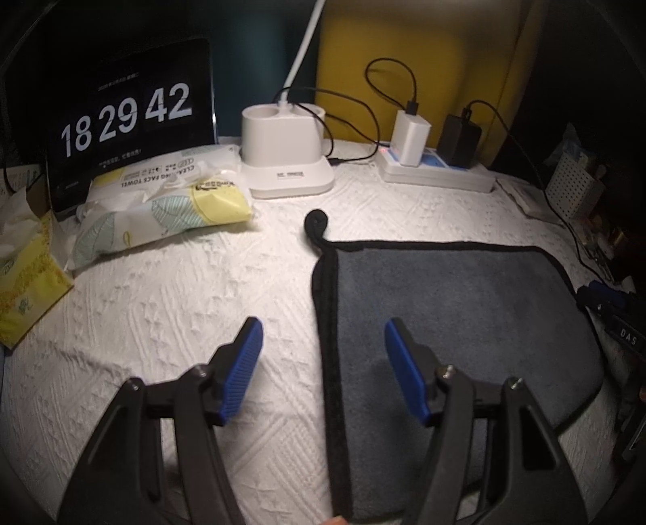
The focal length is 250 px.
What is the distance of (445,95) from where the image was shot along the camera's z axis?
9.83 inches

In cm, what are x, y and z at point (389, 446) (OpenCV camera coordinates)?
(3.4, 9.5, 9.6)

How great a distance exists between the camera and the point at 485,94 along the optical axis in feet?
0.778

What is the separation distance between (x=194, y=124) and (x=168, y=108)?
42 millimetres

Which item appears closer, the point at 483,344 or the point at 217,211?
the point at 483,344

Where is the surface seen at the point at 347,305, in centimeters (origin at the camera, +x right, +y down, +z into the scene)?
(1.7, 2.9, 15.8)

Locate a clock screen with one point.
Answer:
(125, 117)

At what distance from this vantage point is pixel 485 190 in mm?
301

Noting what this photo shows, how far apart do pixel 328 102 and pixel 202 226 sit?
23.4 centimetres

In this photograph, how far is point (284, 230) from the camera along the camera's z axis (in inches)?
8.10

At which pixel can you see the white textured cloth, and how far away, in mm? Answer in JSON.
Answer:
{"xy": [162, 323], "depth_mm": 139}

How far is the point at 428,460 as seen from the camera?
0.043 meters

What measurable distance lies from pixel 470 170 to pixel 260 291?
1.055 ft

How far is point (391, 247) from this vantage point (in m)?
0.199

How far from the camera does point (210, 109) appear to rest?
225mm

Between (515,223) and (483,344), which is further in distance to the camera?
(515,223)

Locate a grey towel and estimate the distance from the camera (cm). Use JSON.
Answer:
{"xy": [456, 323], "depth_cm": 15.5}

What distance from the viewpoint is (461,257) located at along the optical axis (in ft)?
0.654

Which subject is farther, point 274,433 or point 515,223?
point 515,223

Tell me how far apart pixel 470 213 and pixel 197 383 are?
0.310 meters
